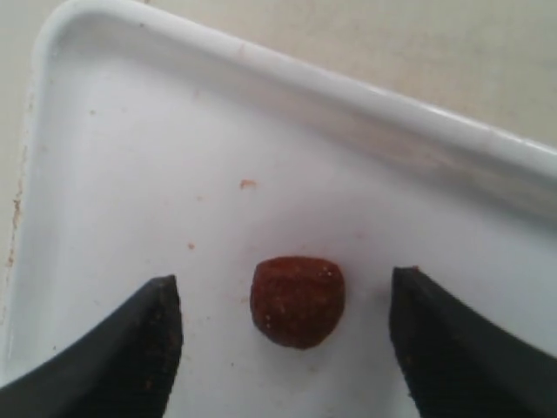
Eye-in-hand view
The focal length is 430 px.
forward reach from the fingertips to the tray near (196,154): 4.2 cm
Wrist-cam up/down from the tool axis toward the tray: up
the tray offset from gripper (L/R): left by 3.0 cm
